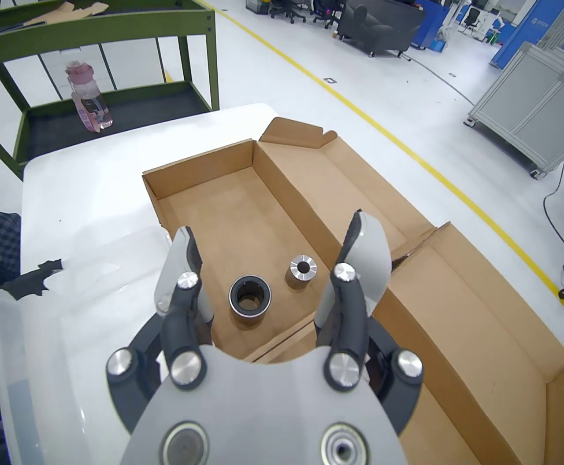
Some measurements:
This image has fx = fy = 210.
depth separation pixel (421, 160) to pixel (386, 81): 0.8 meters
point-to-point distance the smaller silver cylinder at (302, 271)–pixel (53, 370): 0.3 meters
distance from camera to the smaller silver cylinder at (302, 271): 0.3 meters
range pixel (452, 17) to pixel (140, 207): 5.6 meters
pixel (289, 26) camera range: 3.2 meters
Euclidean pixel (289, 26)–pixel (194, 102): 3.5 meters
